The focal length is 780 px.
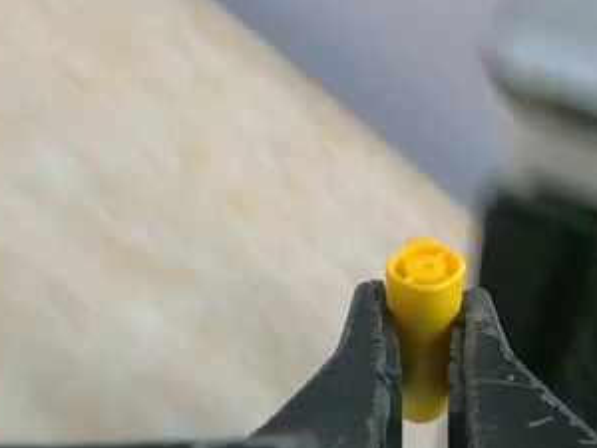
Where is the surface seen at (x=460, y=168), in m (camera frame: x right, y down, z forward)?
(0.160, -0.055, 0.754)

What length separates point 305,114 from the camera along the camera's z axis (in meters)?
0.703

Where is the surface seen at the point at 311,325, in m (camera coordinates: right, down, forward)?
(0.010, 0.067, 0.526)

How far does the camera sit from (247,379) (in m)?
0.471

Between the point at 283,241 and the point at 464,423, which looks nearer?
the point at 464,423

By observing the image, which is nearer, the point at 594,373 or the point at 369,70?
the point at 594,373

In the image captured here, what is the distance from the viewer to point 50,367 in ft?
1.386

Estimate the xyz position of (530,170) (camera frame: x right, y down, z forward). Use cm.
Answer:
(6.3, -1.5, 20.7)

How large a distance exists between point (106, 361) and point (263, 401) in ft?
0.298

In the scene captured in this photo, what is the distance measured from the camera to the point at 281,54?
761 millimetres

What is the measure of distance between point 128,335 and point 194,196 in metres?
0.134

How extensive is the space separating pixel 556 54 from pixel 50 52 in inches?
19.69

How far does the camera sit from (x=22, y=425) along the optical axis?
0.395 meters

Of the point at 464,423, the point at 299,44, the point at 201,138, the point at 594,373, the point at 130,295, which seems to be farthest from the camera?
the point at 299,44

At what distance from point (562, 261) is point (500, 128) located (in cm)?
55.4

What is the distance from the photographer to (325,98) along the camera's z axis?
2.430ft

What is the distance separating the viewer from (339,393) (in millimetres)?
94

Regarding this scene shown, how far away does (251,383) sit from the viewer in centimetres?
47.1

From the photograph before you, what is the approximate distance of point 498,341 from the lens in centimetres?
10.9

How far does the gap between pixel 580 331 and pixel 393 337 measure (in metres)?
0.096

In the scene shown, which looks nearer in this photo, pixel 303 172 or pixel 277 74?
pixel 303 172

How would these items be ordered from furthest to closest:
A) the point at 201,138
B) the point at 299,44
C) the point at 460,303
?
the point at 299,44
the point at 201,138
the point at 460,303

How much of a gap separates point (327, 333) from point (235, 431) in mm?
107
